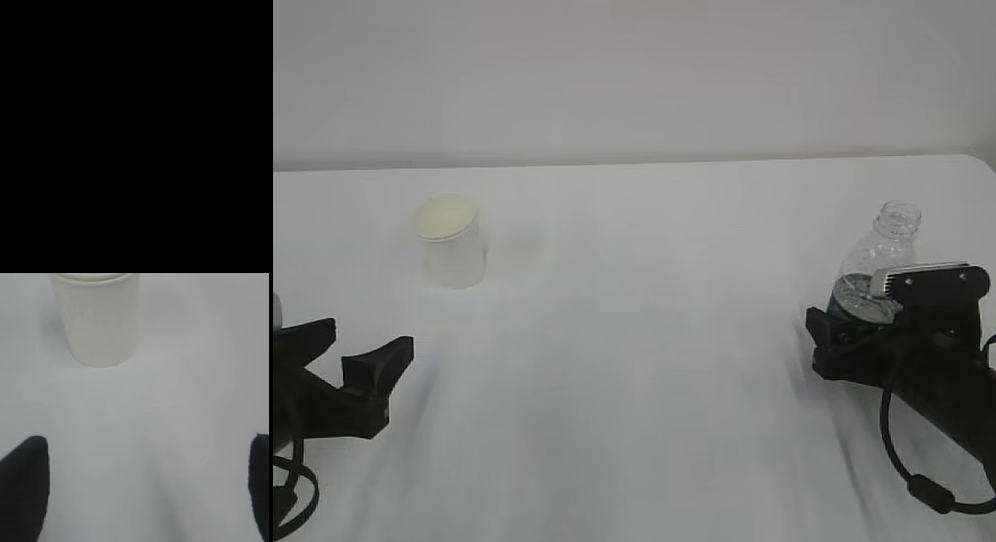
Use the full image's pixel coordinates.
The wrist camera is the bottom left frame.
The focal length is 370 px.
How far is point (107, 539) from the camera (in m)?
0.195
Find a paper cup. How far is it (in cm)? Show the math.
Location: (95, 296)
Edges: (58, 306), (139, 279)
Size in pixels = √((139 - 58)² + (306 - 279)²) = 85 px
True size ≈ 5.8 cm
Distance from the camera = focal length × true size / size in pixels = 370 × 5.8 / 85 = 25.2 cm
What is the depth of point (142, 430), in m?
0.245
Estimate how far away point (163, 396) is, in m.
0.266
